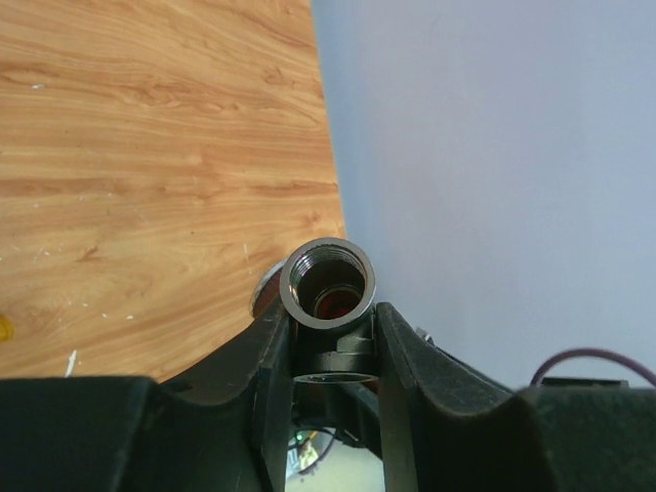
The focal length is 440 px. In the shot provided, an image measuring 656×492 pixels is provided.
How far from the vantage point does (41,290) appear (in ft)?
1.20

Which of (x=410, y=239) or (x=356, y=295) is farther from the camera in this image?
(x=410, y=239)

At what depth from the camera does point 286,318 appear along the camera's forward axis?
0.391 feet

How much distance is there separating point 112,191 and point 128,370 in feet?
0.57

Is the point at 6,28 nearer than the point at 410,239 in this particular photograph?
Yes

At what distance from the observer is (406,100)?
2.743 ft

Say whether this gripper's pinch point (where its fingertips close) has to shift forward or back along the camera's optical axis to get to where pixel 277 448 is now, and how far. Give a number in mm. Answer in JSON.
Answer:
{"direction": "back", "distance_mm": 60}

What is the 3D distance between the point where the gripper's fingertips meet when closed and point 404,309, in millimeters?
771

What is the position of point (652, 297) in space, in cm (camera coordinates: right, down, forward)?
(51.8, 8.3, 68.5)

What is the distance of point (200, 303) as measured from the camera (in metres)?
0.51

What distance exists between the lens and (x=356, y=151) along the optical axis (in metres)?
0.90

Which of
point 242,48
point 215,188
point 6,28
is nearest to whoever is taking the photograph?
point 6,28

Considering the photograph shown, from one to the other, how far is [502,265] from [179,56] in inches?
24.26

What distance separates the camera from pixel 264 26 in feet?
2.24

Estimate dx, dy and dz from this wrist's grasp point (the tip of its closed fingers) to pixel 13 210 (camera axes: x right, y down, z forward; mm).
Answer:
(-252, -48, 204)

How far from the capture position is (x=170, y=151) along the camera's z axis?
1.636 ft

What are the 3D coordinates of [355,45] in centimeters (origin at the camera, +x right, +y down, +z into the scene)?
(5.4, -39.4, 86.9)

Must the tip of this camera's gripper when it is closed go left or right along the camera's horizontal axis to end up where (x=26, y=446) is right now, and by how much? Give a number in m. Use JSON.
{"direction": "left", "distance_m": 0.025}

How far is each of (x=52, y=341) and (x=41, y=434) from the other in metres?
0.40

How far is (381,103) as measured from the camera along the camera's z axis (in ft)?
2.82

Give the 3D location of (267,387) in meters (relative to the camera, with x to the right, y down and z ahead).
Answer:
(-0.011, 0.025, 0.078)

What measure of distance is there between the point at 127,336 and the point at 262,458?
40.3 cm

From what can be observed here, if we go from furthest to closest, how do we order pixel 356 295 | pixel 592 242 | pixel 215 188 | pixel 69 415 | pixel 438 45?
pixel 438 45, pixel 592 242, pixel 215 188, pixel 356 295, pixel 69 415

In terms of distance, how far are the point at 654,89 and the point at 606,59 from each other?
8.4 centimetres

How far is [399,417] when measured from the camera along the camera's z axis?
7.9cm

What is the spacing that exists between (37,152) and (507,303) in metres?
0.73

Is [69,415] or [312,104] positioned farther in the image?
[312,104]
